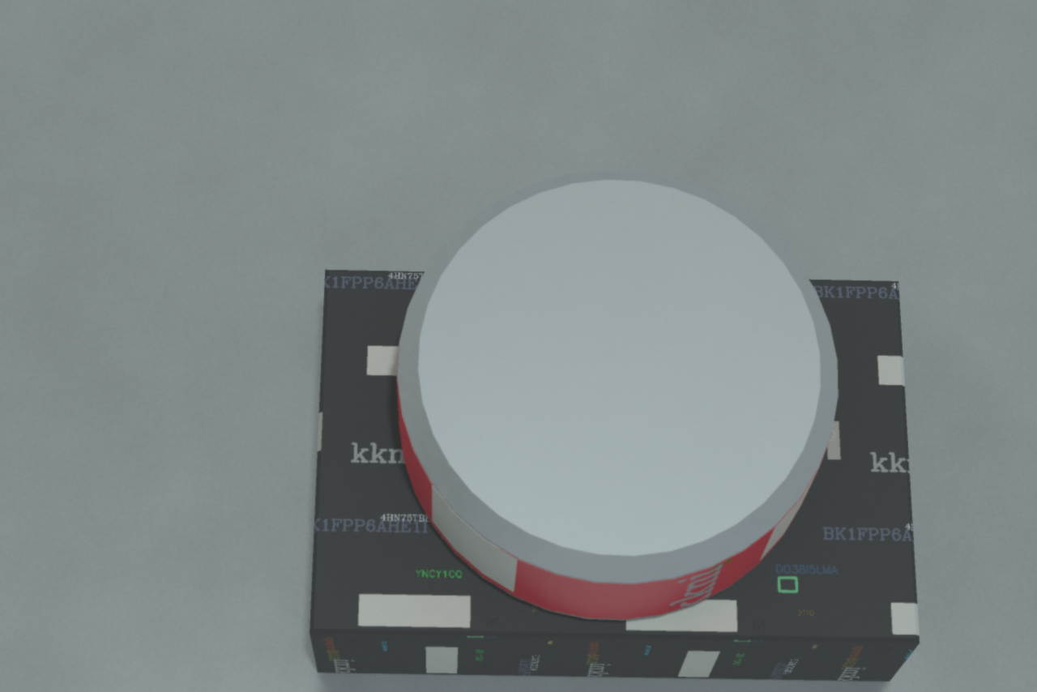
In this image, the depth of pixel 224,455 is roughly 50 centimeters.
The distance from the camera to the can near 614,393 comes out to 43 centimeters.
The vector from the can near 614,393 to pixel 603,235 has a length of 3 centimeters.
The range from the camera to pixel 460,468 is 43 centimeters.
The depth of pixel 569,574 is 42 centimeters.
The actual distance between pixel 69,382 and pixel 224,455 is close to 4 centimeters.
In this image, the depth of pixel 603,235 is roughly 45 centimeters.
